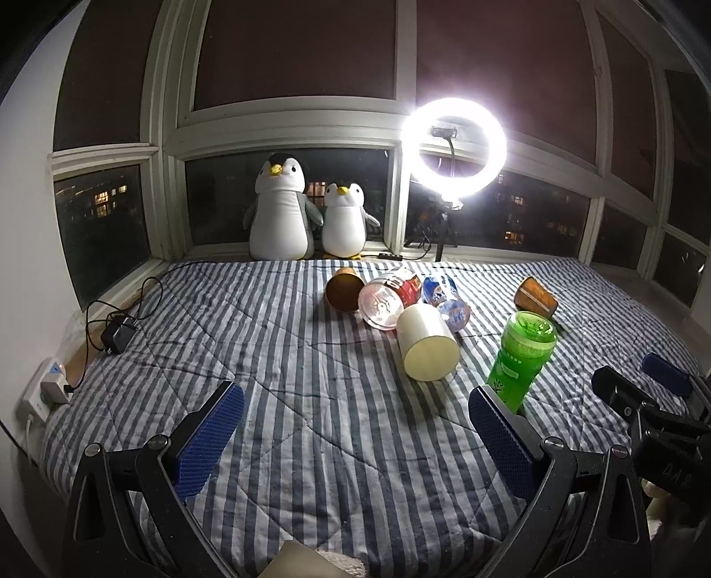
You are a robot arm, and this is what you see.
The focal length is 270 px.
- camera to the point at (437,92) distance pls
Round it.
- Approximately 60 cm.
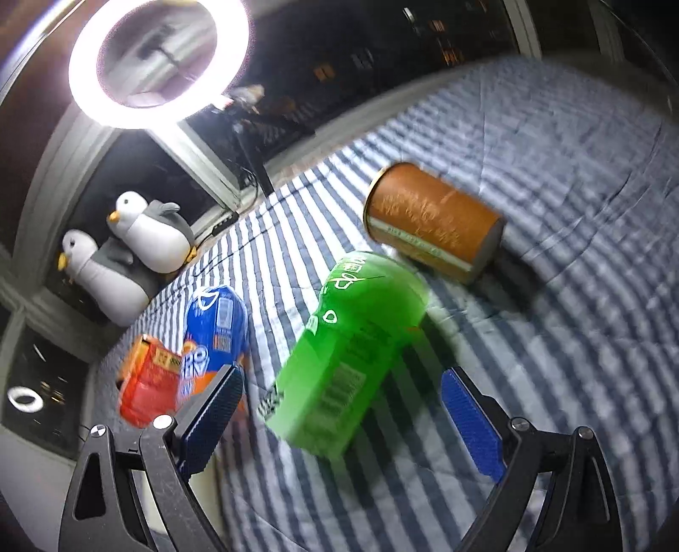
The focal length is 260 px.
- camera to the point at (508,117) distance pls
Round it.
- Approximately 23 cm.
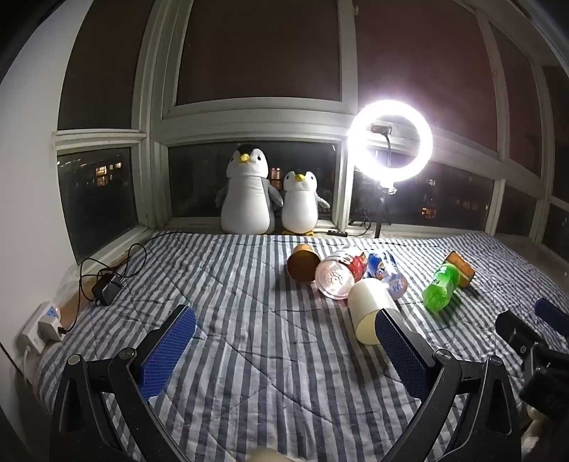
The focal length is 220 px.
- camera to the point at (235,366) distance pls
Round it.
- Approximately 26 cm.
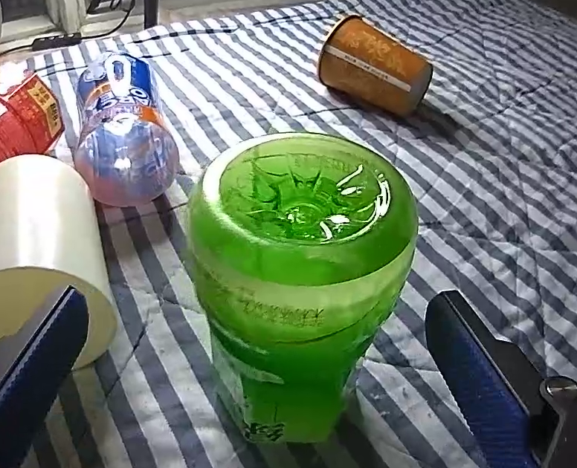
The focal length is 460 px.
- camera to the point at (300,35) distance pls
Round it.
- Approximately 52 cm.
